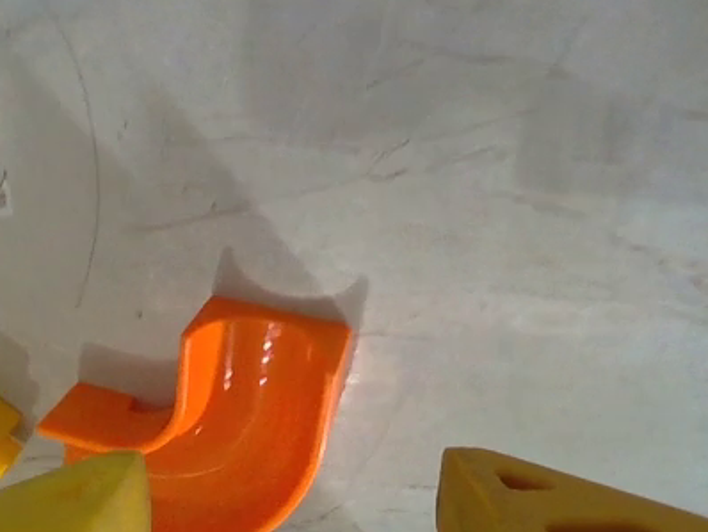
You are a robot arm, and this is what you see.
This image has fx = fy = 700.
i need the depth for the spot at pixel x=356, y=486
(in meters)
It's roughly 0.166 m from the lens.
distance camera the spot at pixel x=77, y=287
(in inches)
The camera is 6.2 in from the spot at pixel x=77, y=287.
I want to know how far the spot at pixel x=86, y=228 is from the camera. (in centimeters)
Depth: 15.1 cm.
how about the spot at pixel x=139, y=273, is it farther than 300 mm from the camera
No.
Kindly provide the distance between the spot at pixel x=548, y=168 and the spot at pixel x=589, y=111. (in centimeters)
Somewhere around 1.2 cm.
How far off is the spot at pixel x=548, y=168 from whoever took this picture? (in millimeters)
Approximately 132 mm.
